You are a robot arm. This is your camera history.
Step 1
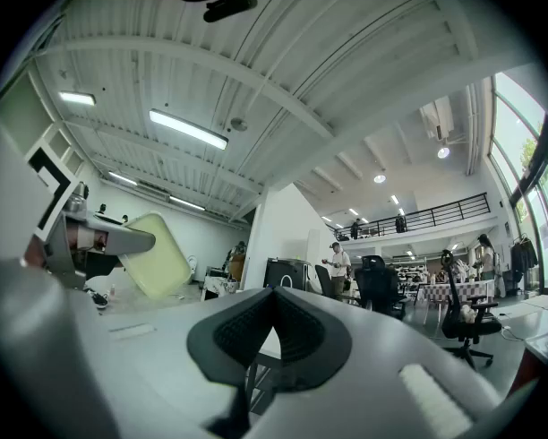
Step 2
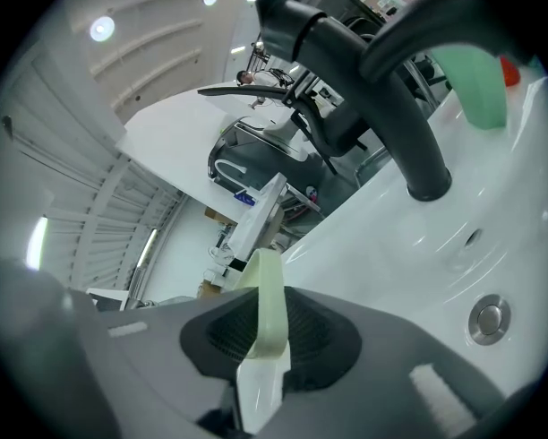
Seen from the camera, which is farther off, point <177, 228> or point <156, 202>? point <177, 228>
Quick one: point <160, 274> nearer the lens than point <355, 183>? No
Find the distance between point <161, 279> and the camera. Roughly 358 cm from the viewpoint.
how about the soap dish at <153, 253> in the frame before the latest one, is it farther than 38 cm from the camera No
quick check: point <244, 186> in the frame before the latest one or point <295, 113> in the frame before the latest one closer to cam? Point <295, 113> in the frame before the latest one is closer to the camera.
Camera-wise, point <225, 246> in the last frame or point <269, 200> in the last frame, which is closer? Point <269, 200> in the last frame, by the look of it.
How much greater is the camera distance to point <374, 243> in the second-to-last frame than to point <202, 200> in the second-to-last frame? Depth difference is 130 cm.
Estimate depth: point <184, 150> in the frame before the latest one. 216 cm or so.
